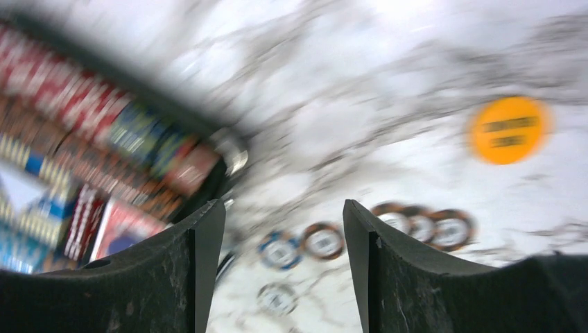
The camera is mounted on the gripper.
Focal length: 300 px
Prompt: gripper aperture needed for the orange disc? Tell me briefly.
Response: A gripper closing on the orange disc needs an opening of about 5.2 cm.

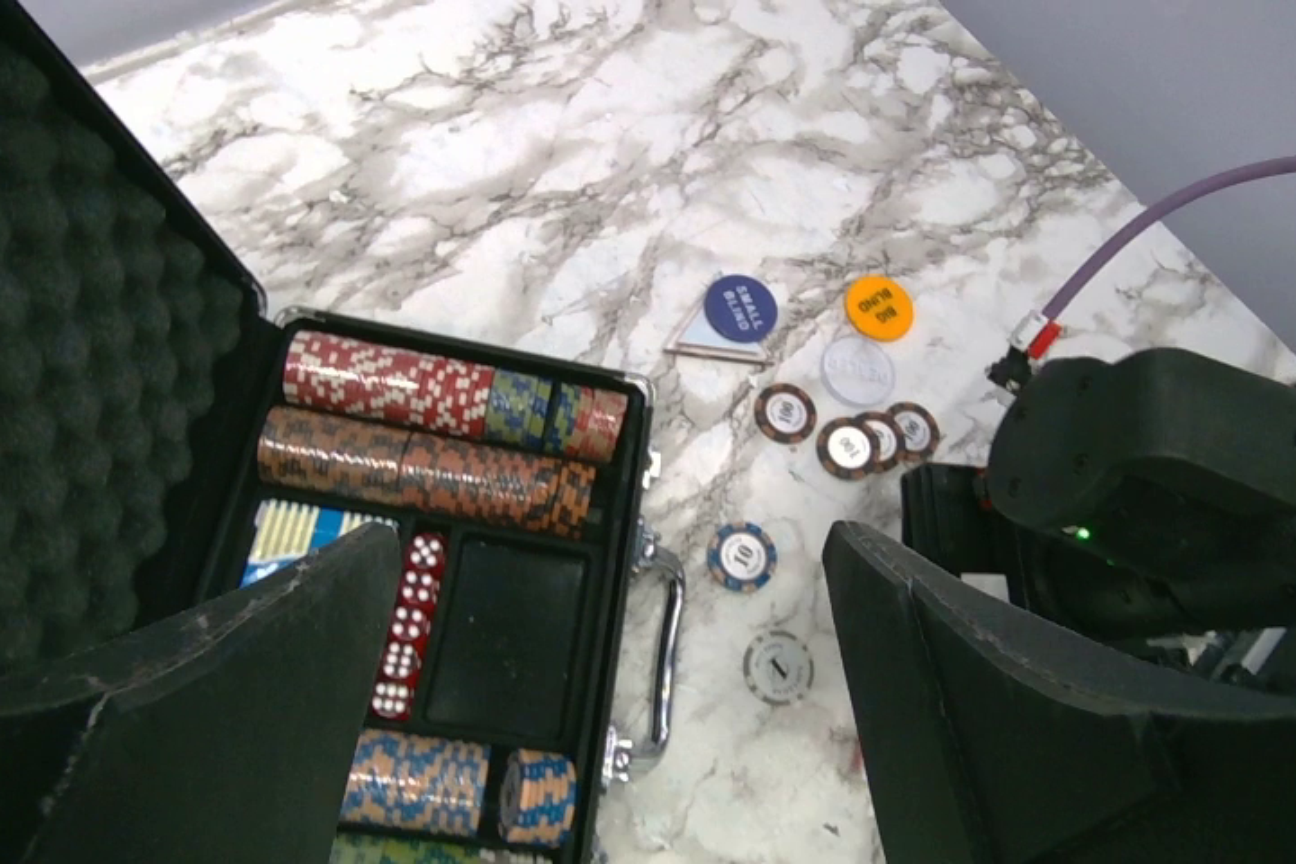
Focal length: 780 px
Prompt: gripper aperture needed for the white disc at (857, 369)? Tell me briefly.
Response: A gripper closing on the white disc at (857, 369) needs an opening of about 5.1 cm.

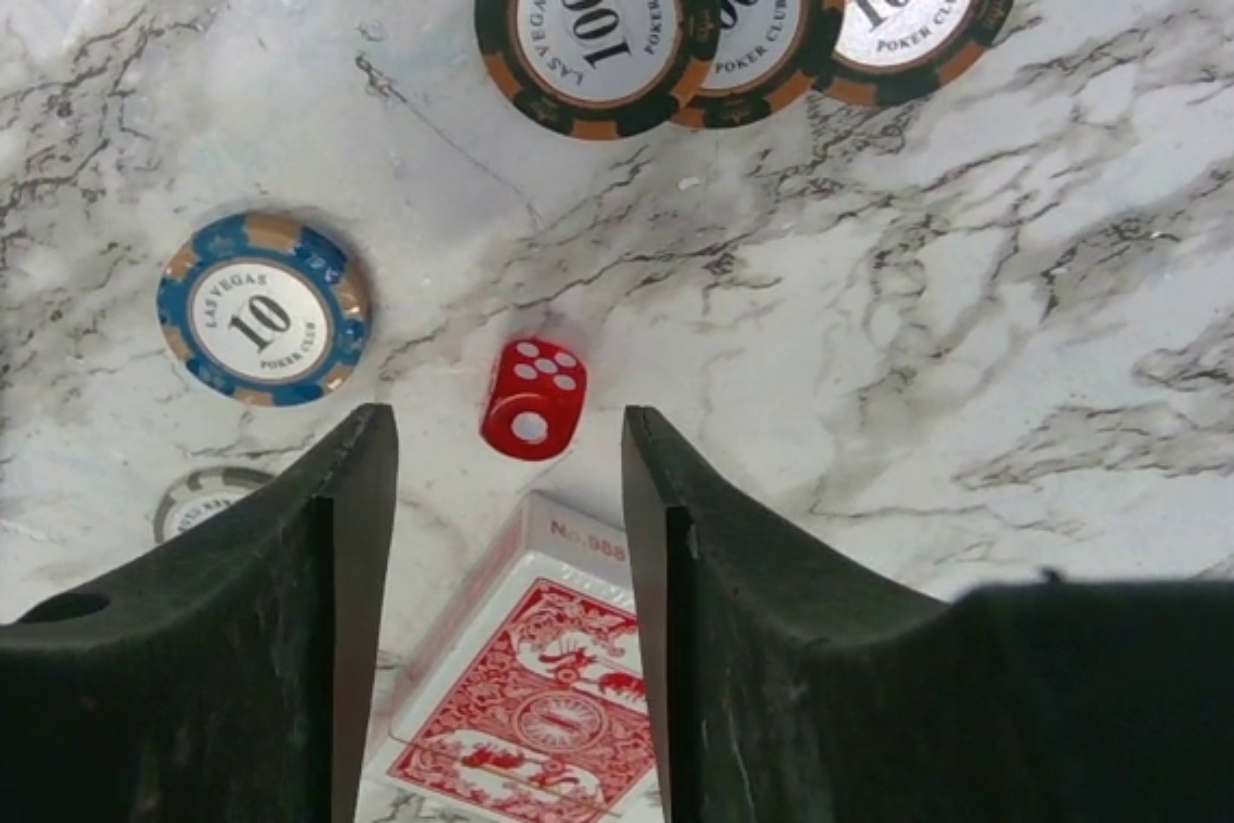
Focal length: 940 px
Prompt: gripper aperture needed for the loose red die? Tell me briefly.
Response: A gripper closing on the loose red die needs an opening of about 1.8 cm.

